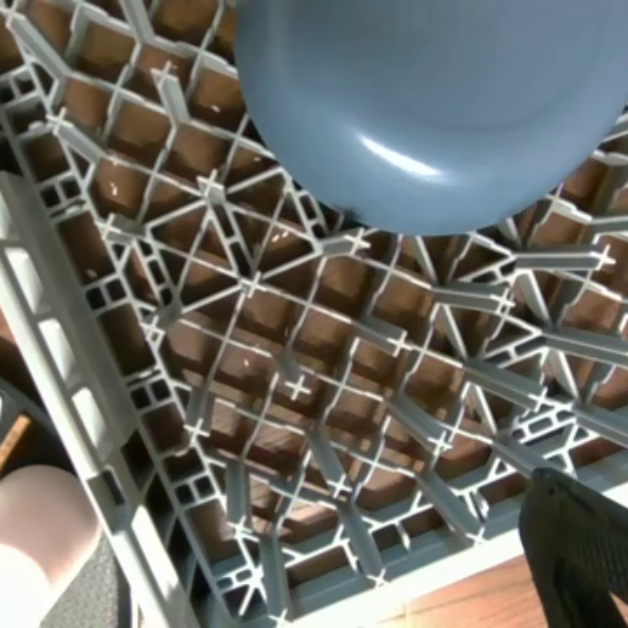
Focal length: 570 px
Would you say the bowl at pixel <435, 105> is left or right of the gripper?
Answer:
Right
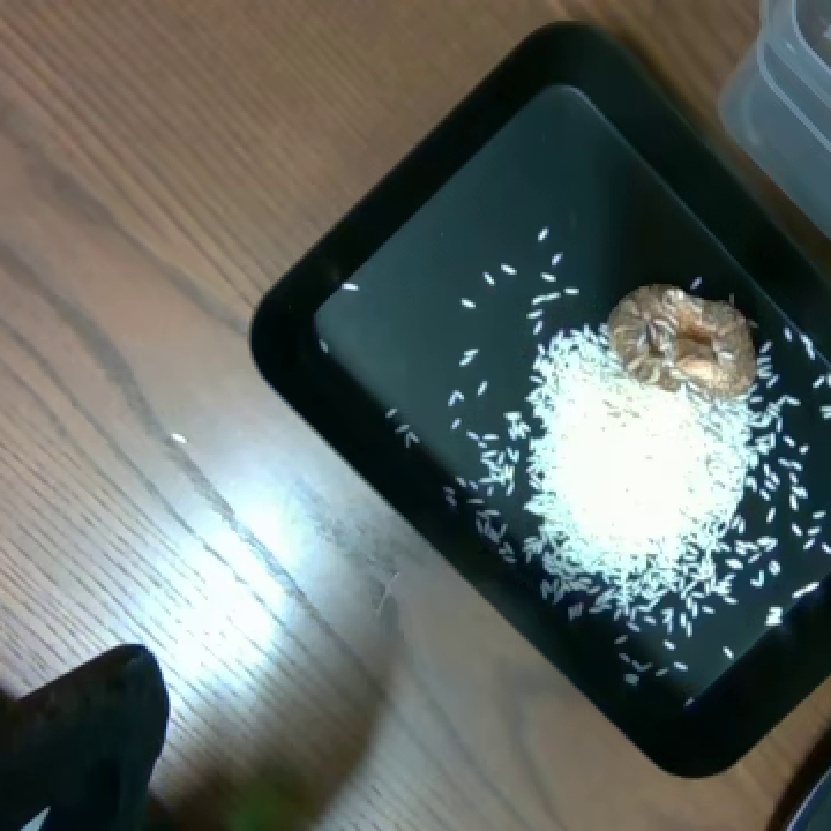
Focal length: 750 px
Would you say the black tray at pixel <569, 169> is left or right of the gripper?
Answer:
Right
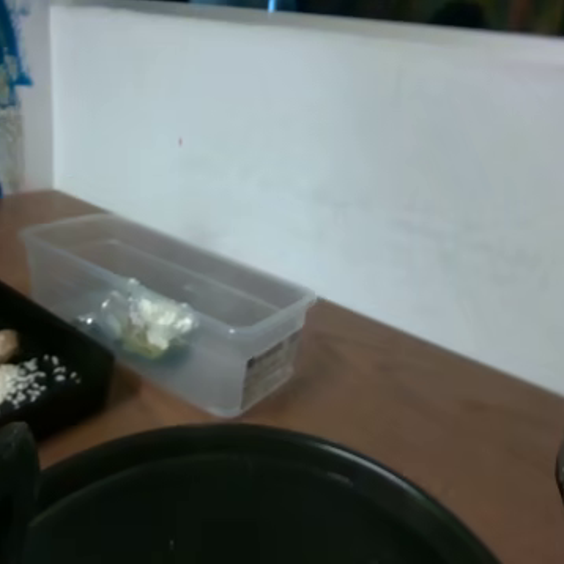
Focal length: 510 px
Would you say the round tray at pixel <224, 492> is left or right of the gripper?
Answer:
Left
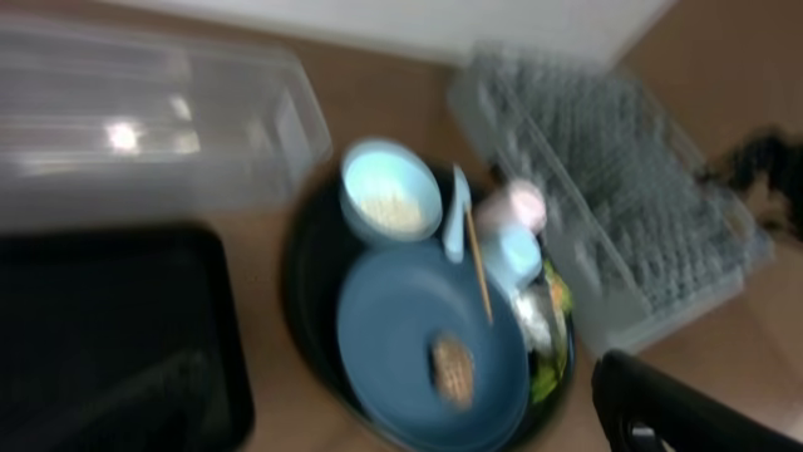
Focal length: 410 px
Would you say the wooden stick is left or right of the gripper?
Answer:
Right
